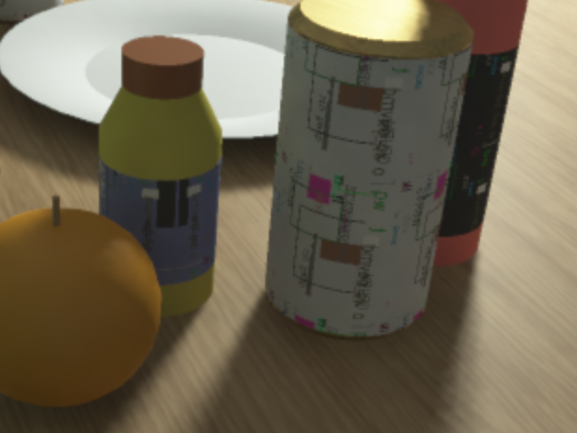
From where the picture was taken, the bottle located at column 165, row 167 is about thirty-seven centimetres away.
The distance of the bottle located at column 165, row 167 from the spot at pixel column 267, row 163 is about sixteen centimetres.
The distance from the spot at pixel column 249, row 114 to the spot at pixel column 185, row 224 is nineteen centimetres.
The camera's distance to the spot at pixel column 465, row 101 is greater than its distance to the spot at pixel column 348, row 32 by seven centimetres.
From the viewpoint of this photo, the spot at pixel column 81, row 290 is thirty-two centimetres away.
